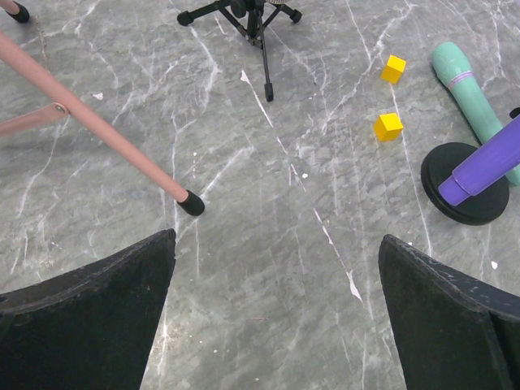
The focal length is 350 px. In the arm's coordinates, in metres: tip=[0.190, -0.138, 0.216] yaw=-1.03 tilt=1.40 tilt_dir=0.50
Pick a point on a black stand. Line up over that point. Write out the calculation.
Black stand: at (252, 28)
Going straight down, the gripper lands at: (237, 321)
Error right in the image ≈ -0.015 m, after correcting for the viewing angle (in raw pixels, the point is right of the landing spot)
Error up in the image ≈ 0.364 m
Image right, in the arm's axes = (cos(yaw), sin(yaw)) = (cos(-1.03), sin(-1.03)) = (0.515, -0.857)
Image up, in the arm's axes = (-sin(yaw), cos(yaw)) = (0.857, 0.515)
Move = error right × image right + error up × image up = -0.015 × (0.515, -0.857) + 0.364 × (0.857, 0.515) = (0.304, 0.200) m
New position = tip + move = (0.190, -0.138) + (0.304, 0.200) = (0.494, 0.062) m
Distance to move = √(0.304² + 0.200²) = 0.364 m
Lined up before the move (within 0.02 m)? 0.364 ≥ 0.02, so no
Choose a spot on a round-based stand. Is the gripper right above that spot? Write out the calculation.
Round-based stand: at (477, 211)
Going straight down, the gripper lands at: (237, 321)
Error right in the image ≈ 0.272 m
Error up in the image ≈ 0.133 m
Image right, in the arm's axes = (cos(yaw), sin(yaw)) = (cos(-1.03), sin(-1.03)) = (0.515, -0.857)
Image up, in the arm's axes = (-sin(yaw), cos(yaw)) = (0.857, 0.515)
Move = error right × image right + error up × image up = 0.272 × (0.515, -0.857) + 0.133 × (0.857, 0.515) = (0.254, -0.165) m
New position = tip + move = (0.190, -0.138) + (0.254, -0.165) = (0.444, -0.303) m
Distance to move = √(0.254² + (-0.165)²) = 0.303 m
Lined up (within 0.02 m)? 0.303 ≥ 0.02, so no
